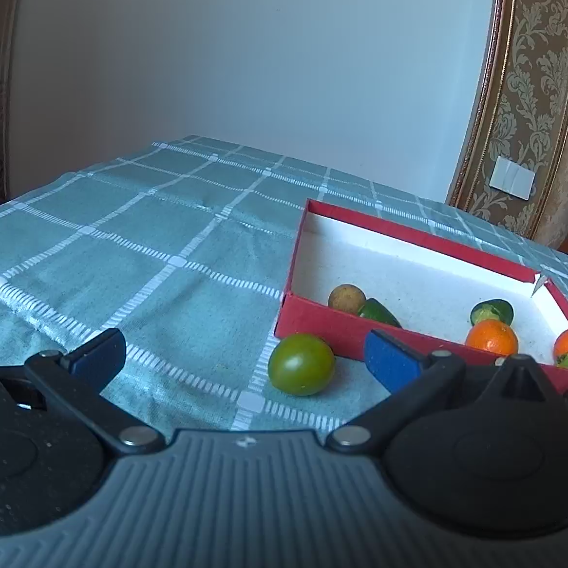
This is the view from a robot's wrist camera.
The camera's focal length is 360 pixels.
I'm wondering whether the green tomato is less wide than 0.08 m. Reply YES or NO. YES
Can you tell how far the tray is from the camera? (in metres) Use a full sentence. The z-distance from the camera to the tray is 0.202 m.
From the camera's point of view, is the teal checked cloth or the green tomato farther away? Use a full sentence. Of the two, the green tomato and the teal checked cloth, the farther is the teal checked cloth.
